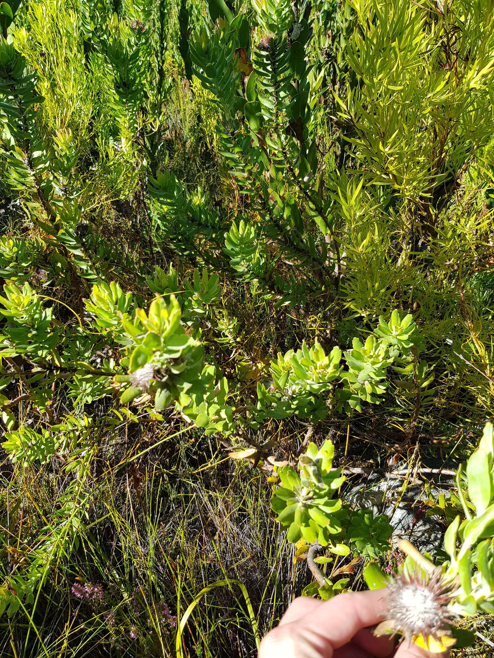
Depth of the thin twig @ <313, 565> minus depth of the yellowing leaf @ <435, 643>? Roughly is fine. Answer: 0.19 m
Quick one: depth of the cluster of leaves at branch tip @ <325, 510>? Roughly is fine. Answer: 0.36 m
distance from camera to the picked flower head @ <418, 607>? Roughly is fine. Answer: 0.30 m
